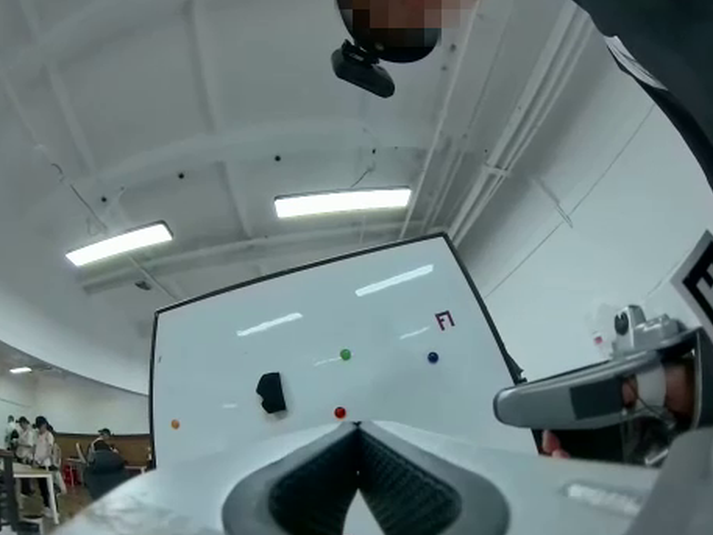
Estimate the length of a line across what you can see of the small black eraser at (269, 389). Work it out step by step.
Real size ~ 11.7 cm
Endpoints: (266, 372), (274, 414)
Size in pixels = sqrt((274 - 266)**2 + (414 - 372)**2) = 43 px
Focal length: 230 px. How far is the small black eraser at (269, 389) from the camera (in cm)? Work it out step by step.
Depth = focal length * real size / size in pixels = 230 * 11.7 / 43 = 62.6 cm
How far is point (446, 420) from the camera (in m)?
0.563
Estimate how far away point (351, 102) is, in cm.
186.0
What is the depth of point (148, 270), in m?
2.864
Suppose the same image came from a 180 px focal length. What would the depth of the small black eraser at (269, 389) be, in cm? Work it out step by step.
Depth = focal length * real size / size in pixels = 180 * 11.7 / 43 = 49.0 cm
